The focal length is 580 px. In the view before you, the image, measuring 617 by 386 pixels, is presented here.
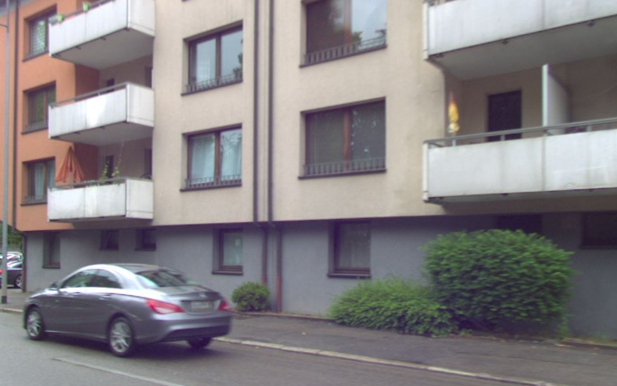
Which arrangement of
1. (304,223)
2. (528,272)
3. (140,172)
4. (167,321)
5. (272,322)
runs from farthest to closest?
1. (140,172)
2. (304,223)
3. (272,322)
4. (528,272)
5. (167,321)

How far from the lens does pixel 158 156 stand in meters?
17.6

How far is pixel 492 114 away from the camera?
1320cm

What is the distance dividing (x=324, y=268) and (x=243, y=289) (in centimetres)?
227

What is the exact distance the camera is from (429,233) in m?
12.9

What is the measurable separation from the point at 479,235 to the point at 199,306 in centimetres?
561

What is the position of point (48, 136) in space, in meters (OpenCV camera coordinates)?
(-8.86, -1.85, 19.34)

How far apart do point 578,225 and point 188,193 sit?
10.1m

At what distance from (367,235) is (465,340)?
4385 millimetres

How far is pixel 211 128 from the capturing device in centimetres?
1638

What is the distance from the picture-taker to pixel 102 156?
20762 mm

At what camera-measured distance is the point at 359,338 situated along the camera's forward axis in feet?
35.1

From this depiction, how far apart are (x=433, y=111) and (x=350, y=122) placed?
7.26 ft

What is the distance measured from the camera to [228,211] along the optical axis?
51.7 ft

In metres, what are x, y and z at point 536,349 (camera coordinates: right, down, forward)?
(3.73, 2.50, 9.64)

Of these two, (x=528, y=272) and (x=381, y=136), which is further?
(x=381, y=136)

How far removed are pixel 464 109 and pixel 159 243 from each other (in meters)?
9.79

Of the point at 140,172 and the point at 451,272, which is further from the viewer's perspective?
the point at 140,172

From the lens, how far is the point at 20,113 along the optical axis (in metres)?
22.3

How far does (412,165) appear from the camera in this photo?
1282 cm

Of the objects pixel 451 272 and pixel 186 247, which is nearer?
pixel 451 272

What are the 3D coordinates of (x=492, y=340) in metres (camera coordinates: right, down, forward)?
(3.22, 2.52, 10.29)

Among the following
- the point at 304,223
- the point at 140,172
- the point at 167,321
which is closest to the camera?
the point at 167,321
